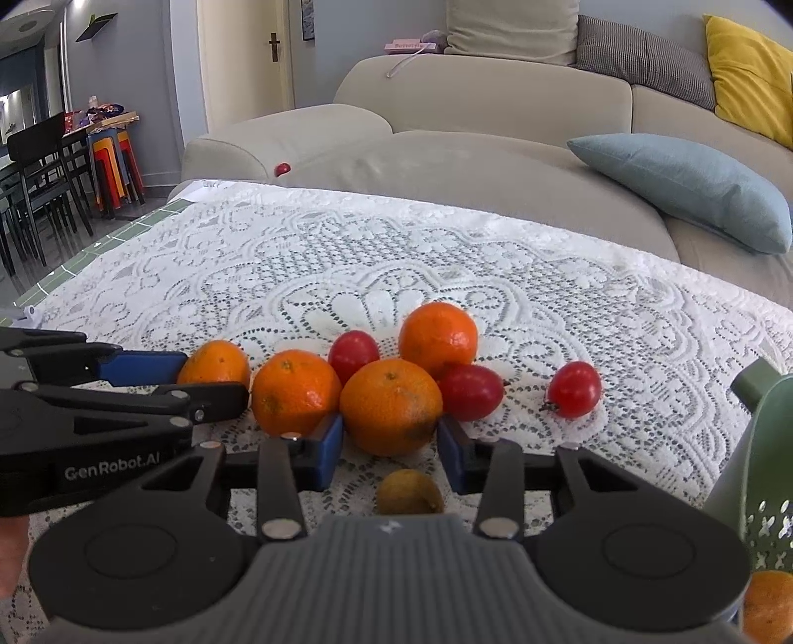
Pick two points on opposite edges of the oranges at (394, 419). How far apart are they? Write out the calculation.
Physical size ≈ 4.3 cm
Edge pixels: (380, 360), (404, 455)
Apparent size = √((404 − 380)² + (455 − 360)²) = 98 px
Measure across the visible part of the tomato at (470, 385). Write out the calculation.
Physical size ≈ 2.7 cm
Edge pixels: (466, 365), (479, 419)
Apparent size = √((479 − 466)² + (419 − 365)²) = 56 px
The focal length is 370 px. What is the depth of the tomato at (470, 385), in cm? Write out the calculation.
Distance from the camera = focal length × physical size / apparent size = 370 × 2.7 / 56 = 17.8 cm
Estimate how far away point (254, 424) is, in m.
0.188
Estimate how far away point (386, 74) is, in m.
1.028
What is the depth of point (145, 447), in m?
0.084
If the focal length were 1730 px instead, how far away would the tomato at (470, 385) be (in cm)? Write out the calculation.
Distance from the camera = focal length × physical size / apparent size = 1730 × 2.7 / 56 = 83.4 cm
